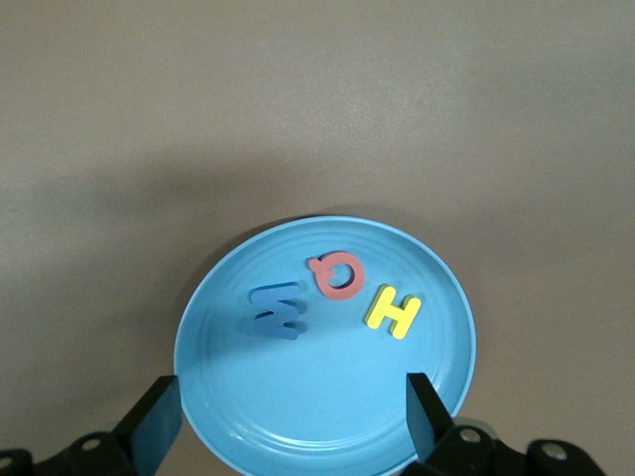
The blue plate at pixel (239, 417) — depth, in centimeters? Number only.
26.5
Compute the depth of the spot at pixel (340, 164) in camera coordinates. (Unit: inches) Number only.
9.8
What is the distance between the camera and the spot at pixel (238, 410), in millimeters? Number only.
265
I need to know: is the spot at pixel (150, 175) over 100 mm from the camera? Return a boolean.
true
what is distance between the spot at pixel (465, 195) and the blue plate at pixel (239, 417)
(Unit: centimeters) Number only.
21.8
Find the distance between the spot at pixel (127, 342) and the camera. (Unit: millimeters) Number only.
258
